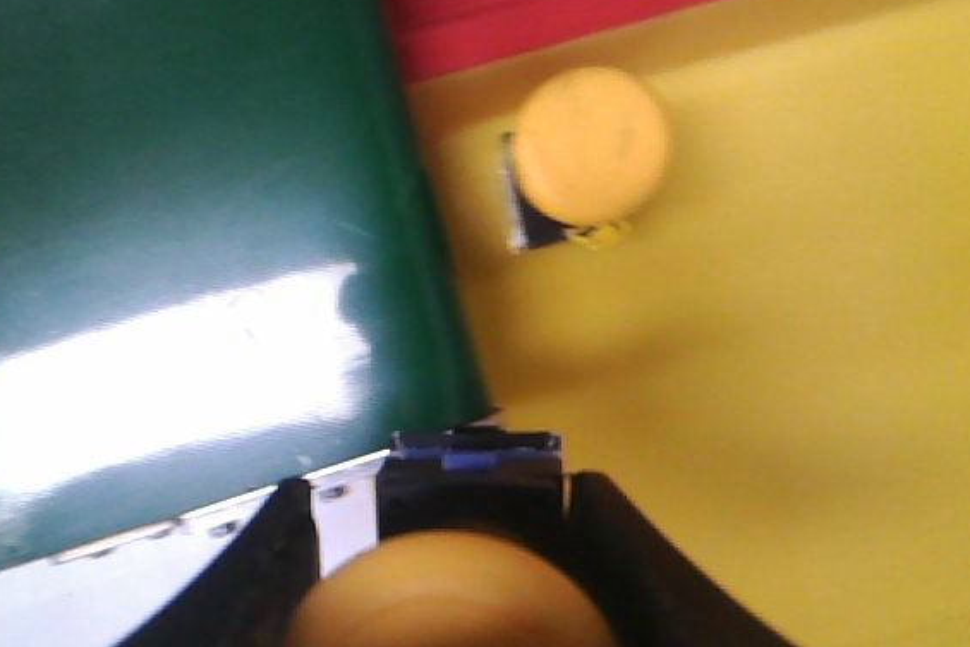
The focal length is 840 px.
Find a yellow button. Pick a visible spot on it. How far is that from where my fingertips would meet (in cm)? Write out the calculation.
Where the fingertips would meet: at (462, 543), depth: about 11.7 cm
Yellow button: at (593, 138), depth: about 20.2 cm
Forward = object depth - fingertip depth = 20.2 - 11.7 = 8.5 cm
Right of the fingertips: about 3.3 cm
Down from the fingertips: about -7.3 cm
Straight-line distance = sqrt(forward^2 + right^2 + down^2) = sqrt(8.5^2 + 3.3^2 + (-7.3)^2) = 11.7 cm
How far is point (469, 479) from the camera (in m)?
0.11
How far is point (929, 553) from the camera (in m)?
0.28
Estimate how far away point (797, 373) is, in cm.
28.0
